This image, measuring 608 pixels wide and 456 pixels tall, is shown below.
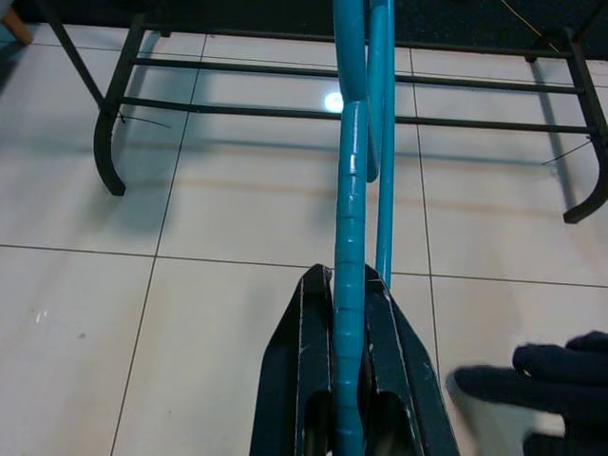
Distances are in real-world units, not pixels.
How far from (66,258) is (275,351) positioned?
852mm

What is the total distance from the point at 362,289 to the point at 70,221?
2.925 feet

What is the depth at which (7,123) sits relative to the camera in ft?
2.982

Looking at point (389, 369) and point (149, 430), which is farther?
point (149, 430)

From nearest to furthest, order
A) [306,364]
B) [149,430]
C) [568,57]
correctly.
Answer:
[306,364] < [149,430] < [568,57]

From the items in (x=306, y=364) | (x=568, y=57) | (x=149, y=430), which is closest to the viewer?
(x=306, y=364)

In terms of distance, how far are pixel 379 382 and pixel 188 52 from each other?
111.5 centimetres

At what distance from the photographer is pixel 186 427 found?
0.660 metres

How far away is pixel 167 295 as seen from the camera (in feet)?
2.459

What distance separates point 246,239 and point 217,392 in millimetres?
298

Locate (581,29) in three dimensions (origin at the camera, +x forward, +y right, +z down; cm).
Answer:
(86.4, 61.6, -44.2)

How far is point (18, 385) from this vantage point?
67.5 centimetres

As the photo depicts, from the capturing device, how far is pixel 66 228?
800 mm

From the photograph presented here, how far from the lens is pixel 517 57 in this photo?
1.064m

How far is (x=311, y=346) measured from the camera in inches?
2.76

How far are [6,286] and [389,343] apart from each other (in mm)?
917

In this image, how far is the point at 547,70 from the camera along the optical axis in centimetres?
105.0

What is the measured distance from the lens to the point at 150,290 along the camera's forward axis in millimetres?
752

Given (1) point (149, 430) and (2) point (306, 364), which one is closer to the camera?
(2) point (306, 364)

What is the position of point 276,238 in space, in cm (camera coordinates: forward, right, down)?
(80.8, -6.6, 2.7)

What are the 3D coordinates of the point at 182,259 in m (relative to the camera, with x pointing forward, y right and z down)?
(0.781, -0.256, 0.069)

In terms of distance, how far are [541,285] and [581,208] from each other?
0.189 meters

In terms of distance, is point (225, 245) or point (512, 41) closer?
point (225, 245)
